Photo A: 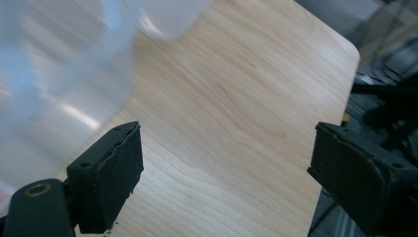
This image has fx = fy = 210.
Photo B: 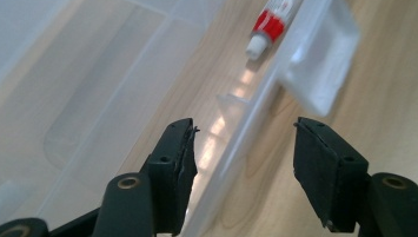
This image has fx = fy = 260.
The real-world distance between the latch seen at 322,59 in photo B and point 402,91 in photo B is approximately 98 millimeters.
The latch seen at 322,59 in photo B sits 168 millimeters from the camera.
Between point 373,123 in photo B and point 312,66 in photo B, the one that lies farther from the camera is point 373,123 in photo B.
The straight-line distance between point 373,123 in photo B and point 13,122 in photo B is 333 millimeters.
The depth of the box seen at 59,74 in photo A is 199 millimeters.
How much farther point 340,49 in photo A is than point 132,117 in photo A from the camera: 151 millimeters.
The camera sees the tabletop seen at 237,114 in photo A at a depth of 246 millimeters.
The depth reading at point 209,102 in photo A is 241 millimeters.
